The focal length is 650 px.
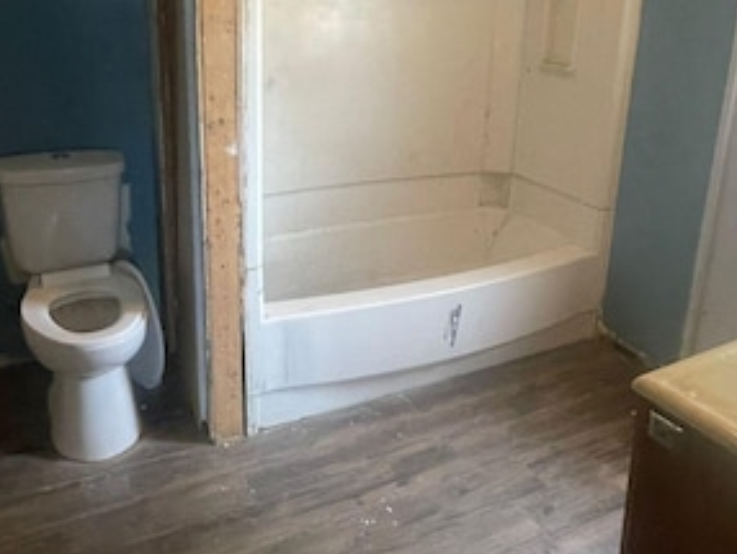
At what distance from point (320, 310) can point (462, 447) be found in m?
0.62

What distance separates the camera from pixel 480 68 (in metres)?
2.88

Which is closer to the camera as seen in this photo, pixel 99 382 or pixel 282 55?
pixel 99 382

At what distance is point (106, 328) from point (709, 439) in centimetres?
164

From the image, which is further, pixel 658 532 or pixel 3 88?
pixel 3 88

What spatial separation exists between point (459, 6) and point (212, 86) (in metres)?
1.52

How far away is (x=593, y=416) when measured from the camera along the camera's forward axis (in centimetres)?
234

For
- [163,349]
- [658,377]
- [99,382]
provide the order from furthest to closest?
[163,349]
[99,382]
[658,377]

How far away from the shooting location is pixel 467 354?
8.04 feet

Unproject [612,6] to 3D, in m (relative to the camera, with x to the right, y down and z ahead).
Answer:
(0.93, -1.04, 2.31)

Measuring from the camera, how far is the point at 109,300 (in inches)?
85.4

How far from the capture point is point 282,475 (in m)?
2.04

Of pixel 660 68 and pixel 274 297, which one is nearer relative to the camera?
pixel 660 68

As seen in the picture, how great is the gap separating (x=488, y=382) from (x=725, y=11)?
1510mm

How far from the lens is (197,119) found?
5.59ft

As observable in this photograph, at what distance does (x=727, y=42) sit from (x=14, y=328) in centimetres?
267

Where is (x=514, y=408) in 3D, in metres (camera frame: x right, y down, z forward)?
(0.51, 0.42, 2.37)

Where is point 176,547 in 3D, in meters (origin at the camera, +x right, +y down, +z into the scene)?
(-0.49, 0.66, 1.80)

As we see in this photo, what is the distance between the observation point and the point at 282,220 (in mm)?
2800

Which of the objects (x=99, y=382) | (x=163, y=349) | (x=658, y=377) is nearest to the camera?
(x=658, y=377)

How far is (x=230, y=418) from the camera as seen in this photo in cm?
214

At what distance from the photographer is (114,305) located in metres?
2.16

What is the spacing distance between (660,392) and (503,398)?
4.69ft
